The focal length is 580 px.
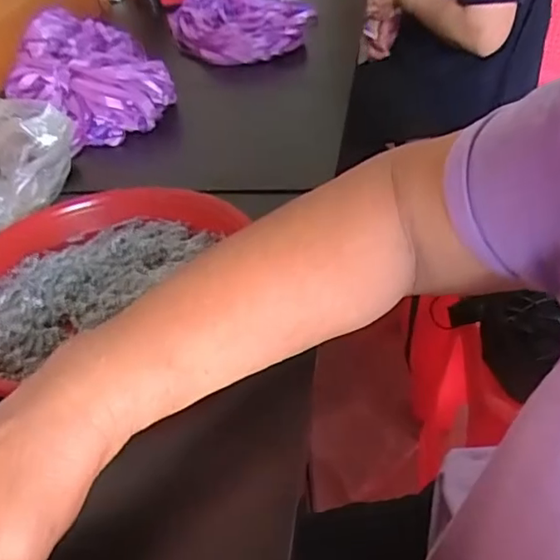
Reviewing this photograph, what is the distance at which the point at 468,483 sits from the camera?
0.448m

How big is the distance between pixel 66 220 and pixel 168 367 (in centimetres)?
29.6

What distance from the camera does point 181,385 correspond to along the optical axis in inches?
11.25

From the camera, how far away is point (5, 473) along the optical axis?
238mm

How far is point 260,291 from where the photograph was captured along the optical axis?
11.67 inches

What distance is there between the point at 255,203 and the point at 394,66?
69.3cm

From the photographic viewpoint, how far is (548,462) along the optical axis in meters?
0.240

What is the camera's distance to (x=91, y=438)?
10.11 inches

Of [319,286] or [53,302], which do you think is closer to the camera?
[319,286]

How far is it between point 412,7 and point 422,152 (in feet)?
2.974

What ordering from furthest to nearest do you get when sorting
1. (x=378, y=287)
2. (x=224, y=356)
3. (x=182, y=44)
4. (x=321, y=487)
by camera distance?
(x=321, y=487) → (x=182, y=44) → (x=378, y=287) → (x=224, y=356)

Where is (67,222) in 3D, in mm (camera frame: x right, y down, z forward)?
(-186, -48, 524)

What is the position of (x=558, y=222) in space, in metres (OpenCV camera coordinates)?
(0.124, -0.025, 0.259)

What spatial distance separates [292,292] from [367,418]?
91.9cm

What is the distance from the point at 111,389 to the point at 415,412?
1.003 m

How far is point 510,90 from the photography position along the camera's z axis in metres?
1.244

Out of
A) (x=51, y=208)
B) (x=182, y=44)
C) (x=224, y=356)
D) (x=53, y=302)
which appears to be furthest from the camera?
(x=182, y=44)

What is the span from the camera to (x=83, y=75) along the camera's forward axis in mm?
707

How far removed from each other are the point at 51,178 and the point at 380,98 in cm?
79.5

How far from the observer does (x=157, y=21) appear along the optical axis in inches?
43.10

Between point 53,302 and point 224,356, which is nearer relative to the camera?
point 224,356

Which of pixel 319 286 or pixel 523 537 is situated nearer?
pixel 523 537

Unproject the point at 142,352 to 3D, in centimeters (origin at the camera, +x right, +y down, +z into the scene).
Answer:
(-6.5, 3.6, 27.7)
